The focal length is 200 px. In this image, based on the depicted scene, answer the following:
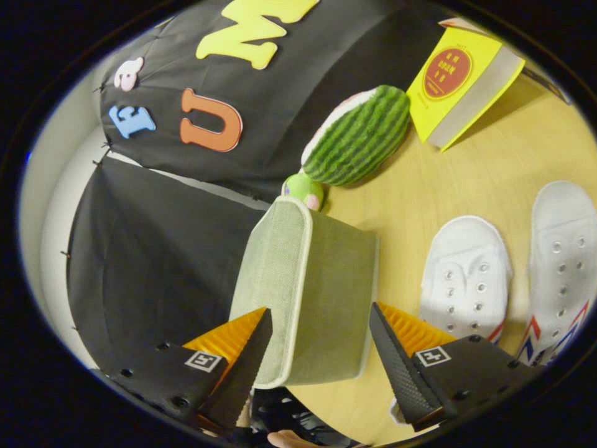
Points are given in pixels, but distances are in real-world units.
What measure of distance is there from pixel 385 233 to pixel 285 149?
56.5 centimetres

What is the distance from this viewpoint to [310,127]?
23.33 inches

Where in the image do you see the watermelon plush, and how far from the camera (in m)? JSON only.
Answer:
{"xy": [359, 137], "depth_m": 0.300}

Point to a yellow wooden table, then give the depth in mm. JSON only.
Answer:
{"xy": [474, 181], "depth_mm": 169}

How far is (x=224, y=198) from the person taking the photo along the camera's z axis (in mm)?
1049

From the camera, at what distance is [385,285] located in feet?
0.840

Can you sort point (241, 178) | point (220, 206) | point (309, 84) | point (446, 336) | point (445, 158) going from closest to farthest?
point (446, 336) → point (445, 158) → point (309, 84) → point (241, 178) → point (220, 206)

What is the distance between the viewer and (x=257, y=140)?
68.7 centimetres

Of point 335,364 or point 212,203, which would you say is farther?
point 212,203

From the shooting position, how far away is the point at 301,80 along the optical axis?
0.428 m

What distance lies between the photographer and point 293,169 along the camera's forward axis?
80.7cm

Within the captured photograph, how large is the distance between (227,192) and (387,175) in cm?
90.9

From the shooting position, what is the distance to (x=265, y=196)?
3.404 ft

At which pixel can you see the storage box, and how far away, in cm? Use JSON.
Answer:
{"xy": [313, 280], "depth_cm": 21.4}

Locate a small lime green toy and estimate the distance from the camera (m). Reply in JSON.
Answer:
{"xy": [303, 188], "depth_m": 0.540}

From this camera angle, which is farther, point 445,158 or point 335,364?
point 445,158

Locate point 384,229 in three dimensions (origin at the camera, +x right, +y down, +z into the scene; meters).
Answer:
(0.141, 0.010, 0.308)

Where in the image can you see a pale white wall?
(48, 205)

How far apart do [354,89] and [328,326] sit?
0.624m

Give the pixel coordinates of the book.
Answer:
(453, 78)

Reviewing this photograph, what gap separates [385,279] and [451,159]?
22.9cm

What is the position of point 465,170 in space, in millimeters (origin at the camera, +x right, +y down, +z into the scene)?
(218, -83, 186)

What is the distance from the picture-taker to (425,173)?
0.259 m
